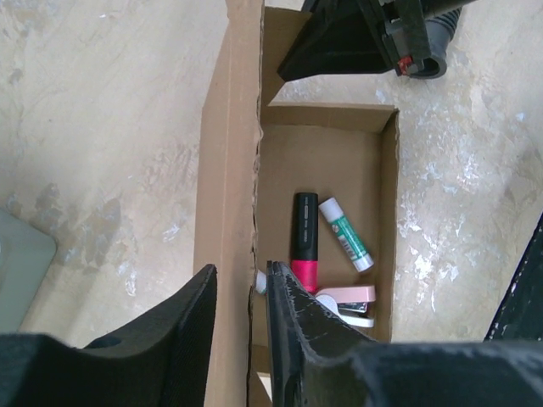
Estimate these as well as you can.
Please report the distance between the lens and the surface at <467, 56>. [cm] 40.8cm
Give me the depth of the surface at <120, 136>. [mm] 436mm
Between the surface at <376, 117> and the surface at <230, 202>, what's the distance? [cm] 28.0cm
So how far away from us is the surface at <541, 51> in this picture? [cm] 40.1cm
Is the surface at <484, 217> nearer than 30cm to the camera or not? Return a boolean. False
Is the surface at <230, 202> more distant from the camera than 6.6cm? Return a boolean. True
